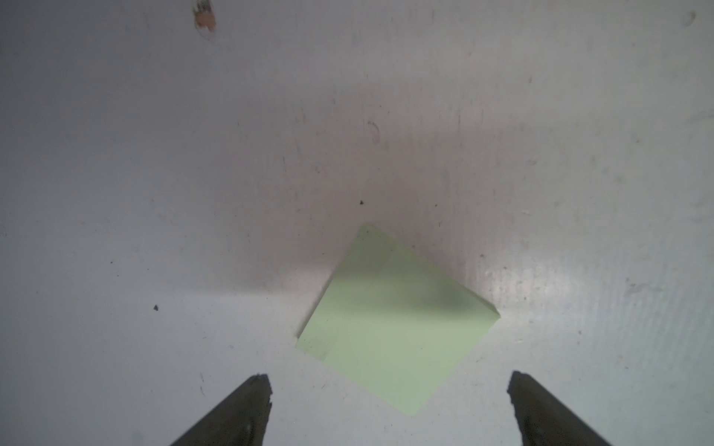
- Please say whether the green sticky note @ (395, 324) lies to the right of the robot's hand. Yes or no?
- yes
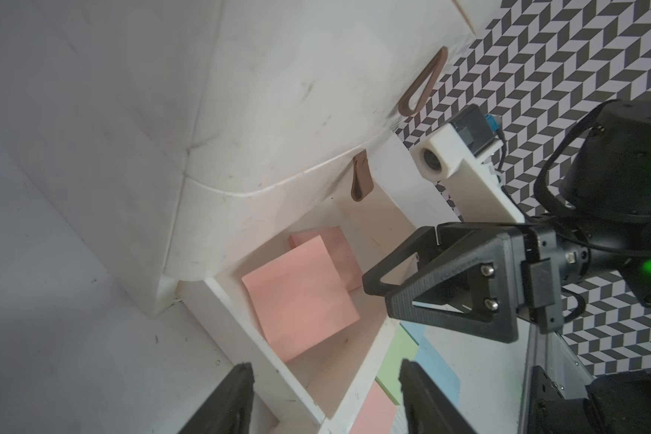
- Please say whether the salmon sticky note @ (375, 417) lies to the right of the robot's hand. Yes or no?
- yes
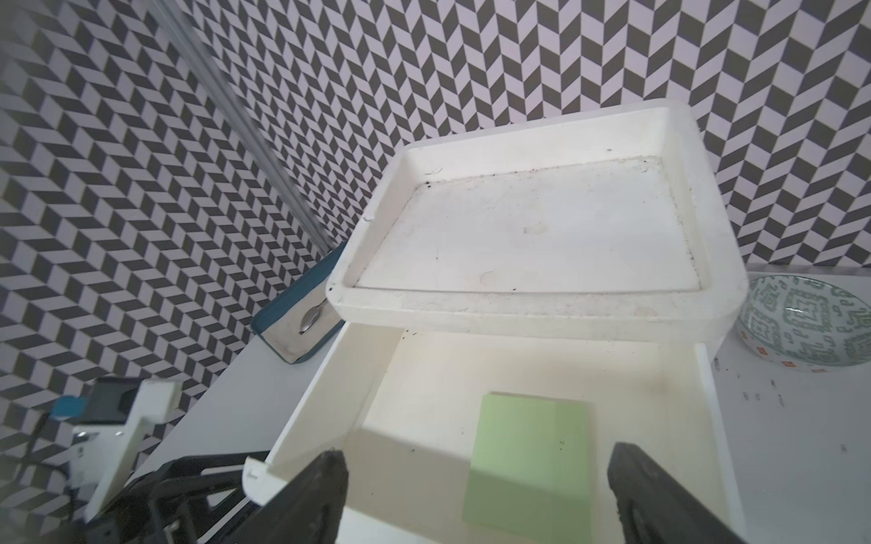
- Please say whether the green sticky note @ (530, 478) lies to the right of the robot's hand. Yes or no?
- yes
